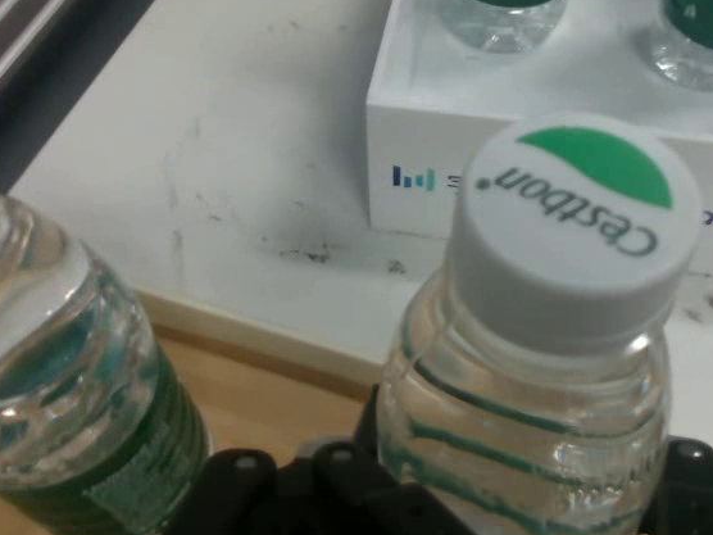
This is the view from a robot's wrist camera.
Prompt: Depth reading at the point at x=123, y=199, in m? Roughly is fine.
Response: 0.38 metres

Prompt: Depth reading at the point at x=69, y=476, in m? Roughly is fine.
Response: 0.20 metres

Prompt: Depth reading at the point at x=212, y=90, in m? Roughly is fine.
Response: 0.41 metres

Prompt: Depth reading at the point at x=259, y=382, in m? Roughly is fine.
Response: 0.32 metres

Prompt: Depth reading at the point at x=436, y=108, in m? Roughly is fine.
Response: 0.29 metres

